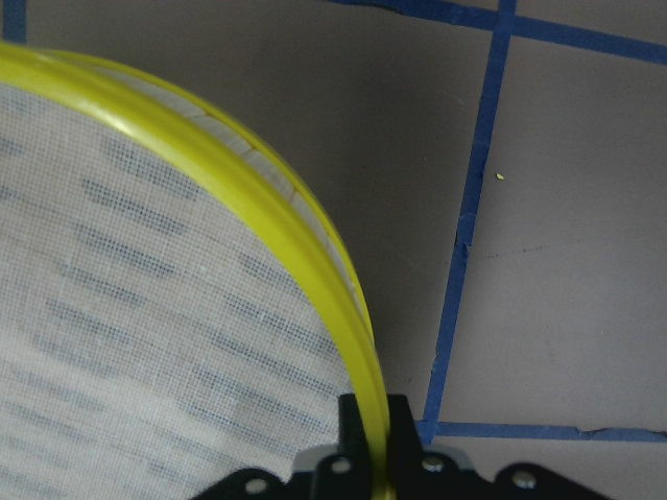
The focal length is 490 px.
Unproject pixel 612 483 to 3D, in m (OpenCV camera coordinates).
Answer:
(0.194, 0.163, 0.334)

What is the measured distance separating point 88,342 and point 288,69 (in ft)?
0.529

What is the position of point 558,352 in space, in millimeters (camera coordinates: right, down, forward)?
(141, 64, 304)

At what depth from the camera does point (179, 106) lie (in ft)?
0.362

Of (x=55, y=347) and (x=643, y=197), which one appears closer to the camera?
(x=55, y=347)

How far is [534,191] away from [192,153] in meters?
0.227

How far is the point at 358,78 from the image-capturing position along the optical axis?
0.250 metres

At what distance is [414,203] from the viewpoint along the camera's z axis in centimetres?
26.9

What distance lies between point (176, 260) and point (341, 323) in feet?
0.184

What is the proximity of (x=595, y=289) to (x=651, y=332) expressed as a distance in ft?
0.176

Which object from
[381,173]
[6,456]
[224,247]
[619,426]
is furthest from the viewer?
[619,426]

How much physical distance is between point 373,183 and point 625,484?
11.08 inches

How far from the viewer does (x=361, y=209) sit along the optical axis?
266mm

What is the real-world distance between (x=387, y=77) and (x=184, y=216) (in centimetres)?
15.6

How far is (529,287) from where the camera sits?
0.953 ft

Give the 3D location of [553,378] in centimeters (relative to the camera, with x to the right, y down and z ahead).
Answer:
(14.0, 8.2, 30.8)

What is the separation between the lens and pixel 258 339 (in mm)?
150

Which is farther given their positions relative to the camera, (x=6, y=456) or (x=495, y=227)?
(x=495, y=227)

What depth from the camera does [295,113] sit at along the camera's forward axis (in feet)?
0.820

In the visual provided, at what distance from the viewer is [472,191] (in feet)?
0.891

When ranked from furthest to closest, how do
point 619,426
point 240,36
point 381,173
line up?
point 619,426 → point 381,173 → point 240,36

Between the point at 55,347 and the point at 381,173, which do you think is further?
the point at 381,173

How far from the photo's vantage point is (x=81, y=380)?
0.154m
